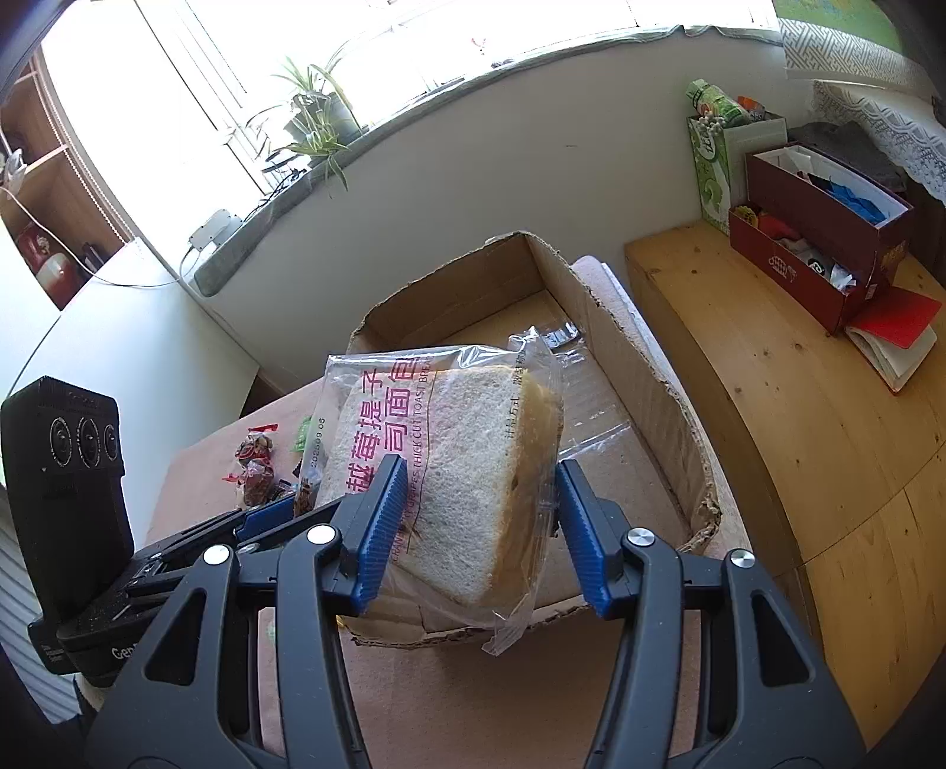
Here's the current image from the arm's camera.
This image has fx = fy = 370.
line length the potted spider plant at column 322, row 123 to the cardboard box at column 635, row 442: 569 millimeters.
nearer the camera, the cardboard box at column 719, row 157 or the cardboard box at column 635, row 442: The cardboard box at column 635, row 442.
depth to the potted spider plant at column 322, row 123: 417 millimeters.
